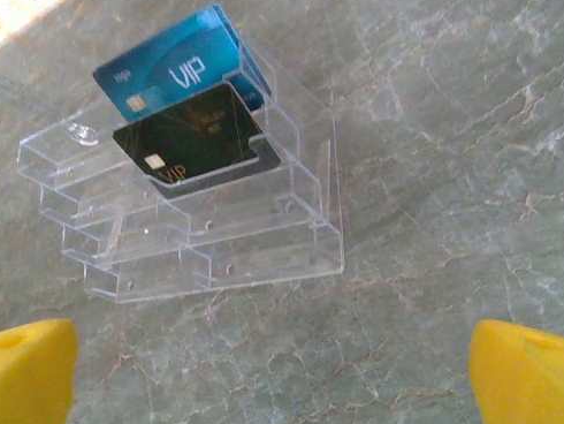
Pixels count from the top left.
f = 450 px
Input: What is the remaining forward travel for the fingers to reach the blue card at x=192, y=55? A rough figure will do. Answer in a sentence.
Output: Ignoring sideways offset, the blue card at x=192, y=55 is ahead of the fingertips along the gripper's pointing direction by 0.16 meters.
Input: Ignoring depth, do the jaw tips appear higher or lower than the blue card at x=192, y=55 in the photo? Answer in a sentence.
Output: In the photo, the jaw tips appear lower than the blue card at x=192, y=55.
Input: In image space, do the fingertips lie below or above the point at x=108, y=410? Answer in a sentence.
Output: In the image, the fingertips are above the point at x=108, y=410.
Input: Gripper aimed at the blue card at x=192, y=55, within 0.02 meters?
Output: No.
